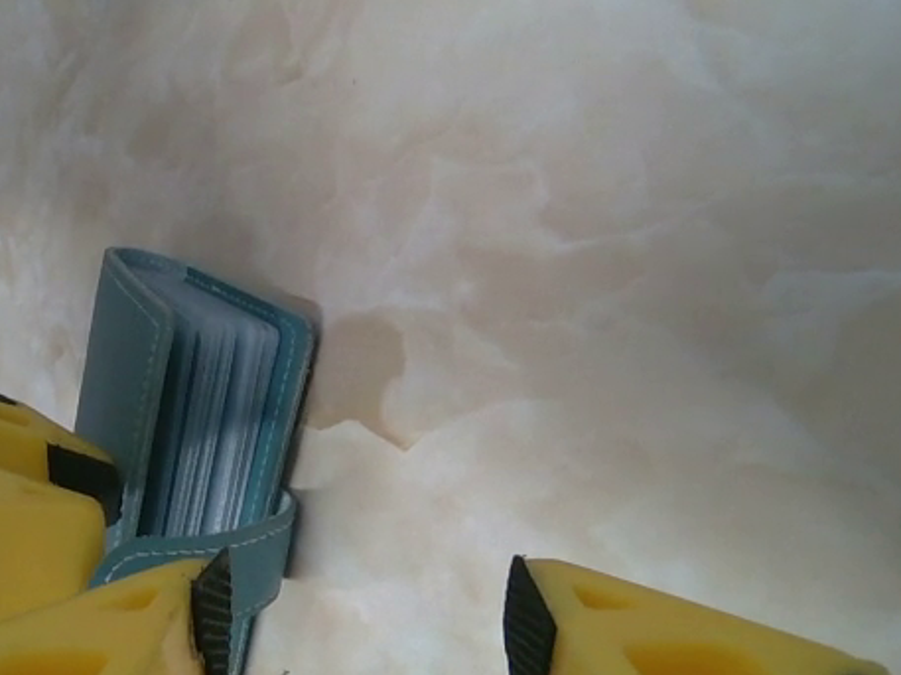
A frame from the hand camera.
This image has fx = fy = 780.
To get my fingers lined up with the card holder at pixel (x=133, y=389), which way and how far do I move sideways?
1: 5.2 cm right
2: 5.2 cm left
2: 5.2 cm left

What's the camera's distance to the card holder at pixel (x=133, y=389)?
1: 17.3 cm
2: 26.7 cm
1: 17.3 cm

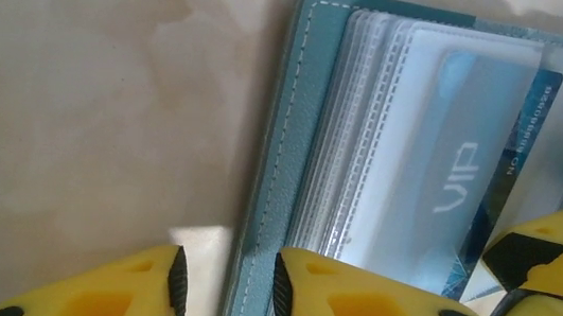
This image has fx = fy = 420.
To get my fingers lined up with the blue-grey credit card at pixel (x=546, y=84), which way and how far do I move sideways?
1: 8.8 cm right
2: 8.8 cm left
1: 8.8 cm right

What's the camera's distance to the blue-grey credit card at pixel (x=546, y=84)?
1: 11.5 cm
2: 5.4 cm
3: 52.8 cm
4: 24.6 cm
1: 11.5 cm

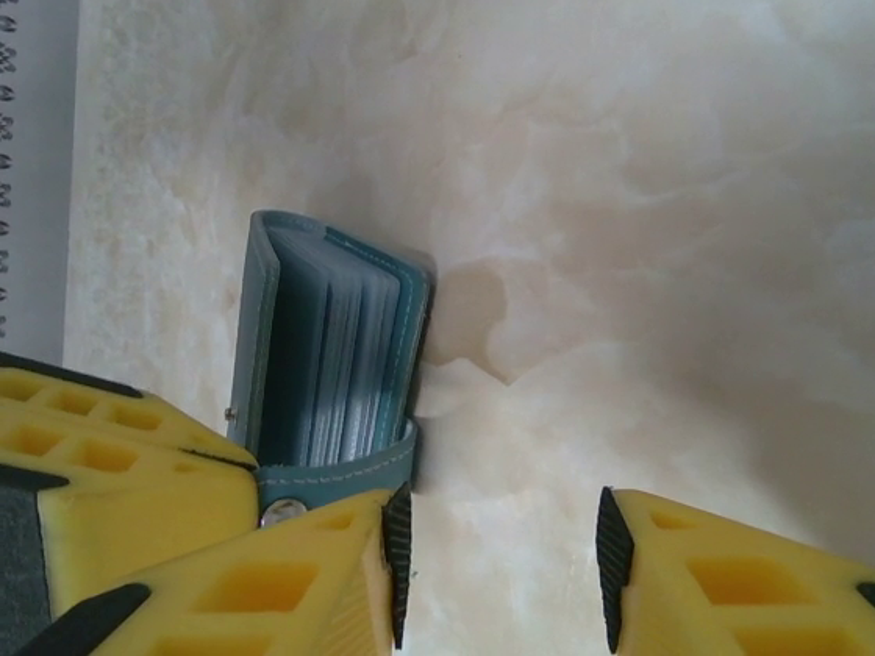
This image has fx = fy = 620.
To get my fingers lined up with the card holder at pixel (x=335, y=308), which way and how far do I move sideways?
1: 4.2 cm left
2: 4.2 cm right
1: 4.2 cm left

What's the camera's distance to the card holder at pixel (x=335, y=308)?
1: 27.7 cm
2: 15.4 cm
2: 15.4 cm

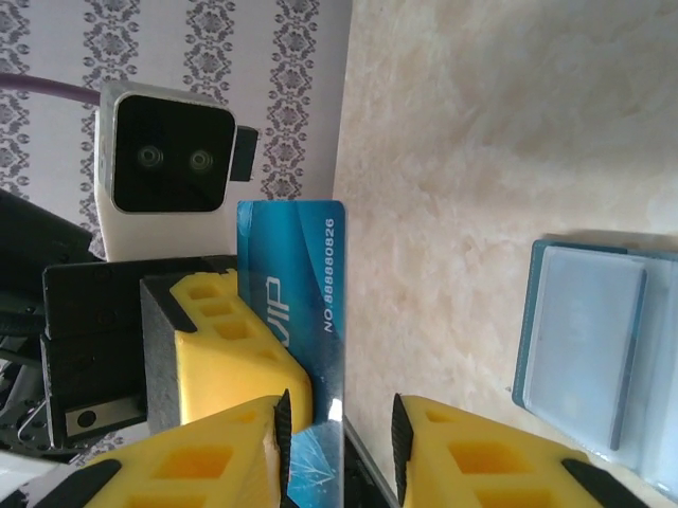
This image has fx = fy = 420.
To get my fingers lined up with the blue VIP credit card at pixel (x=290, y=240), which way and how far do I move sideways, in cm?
1.3 cm left

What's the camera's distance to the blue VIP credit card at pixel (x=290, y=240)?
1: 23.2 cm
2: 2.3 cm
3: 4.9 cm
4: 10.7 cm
4: 10.7 cm

